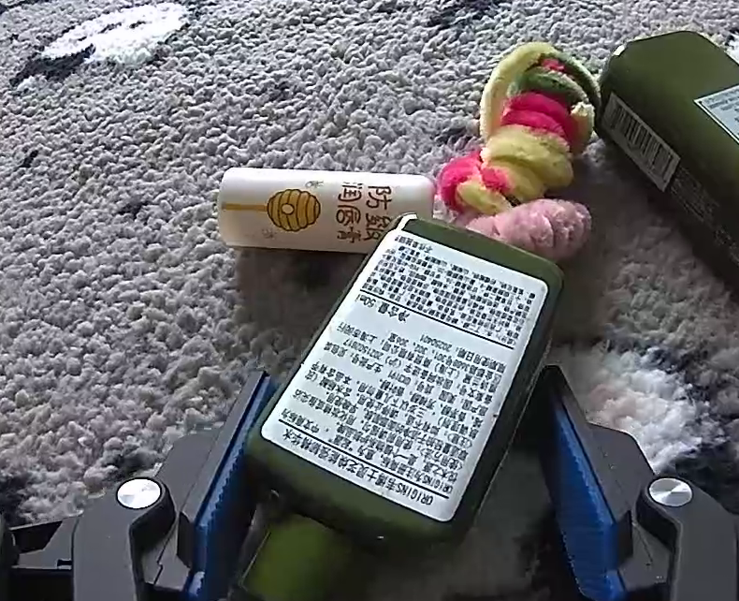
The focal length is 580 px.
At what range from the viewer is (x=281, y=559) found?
0.087 metres

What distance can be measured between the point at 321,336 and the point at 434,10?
0.166 metres

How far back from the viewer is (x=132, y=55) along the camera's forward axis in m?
0.213

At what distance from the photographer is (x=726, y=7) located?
20.9 centimetres

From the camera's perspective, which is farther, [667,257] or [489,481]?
[667,257]

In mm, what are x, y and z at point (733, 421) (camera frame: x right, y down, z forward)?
(83, 30, 112)

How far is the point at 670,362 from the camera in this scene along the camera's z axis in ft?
0.399

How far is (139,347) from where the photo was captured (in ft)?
0.449

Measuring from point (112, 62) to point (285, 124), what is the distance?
100 millimetres

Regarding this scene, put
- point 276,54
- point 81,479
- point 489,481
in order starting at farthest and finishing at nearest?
1. point 276,54
2. point 81,479
3. point 489,481

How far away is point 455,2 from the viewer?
0.703ft

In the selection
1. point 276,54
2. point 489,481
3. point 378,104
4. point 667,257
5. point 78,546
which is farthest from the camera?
point 276,54

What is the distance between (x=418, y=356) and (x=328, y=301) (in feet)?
0.144

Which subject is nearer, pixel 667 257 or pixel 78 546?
pixel 78 546

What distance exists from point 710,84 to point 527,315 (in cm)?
9.4

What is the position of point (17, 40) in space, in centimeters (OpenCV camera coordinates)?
(-19.5, -13.3, 24.7)

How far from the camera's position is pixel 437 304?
0.350ft

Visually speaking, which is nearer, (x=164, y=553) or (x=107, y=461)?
(x=164, y=553)

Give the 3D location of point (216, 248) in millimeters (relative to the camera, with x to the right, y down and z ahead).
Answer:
(-42, -14, 152)

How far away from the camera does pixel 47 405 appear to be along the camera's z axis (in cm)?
12.8

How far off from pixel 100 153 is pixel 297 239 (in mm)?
94

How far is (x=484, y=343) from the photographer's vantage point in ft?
0.334
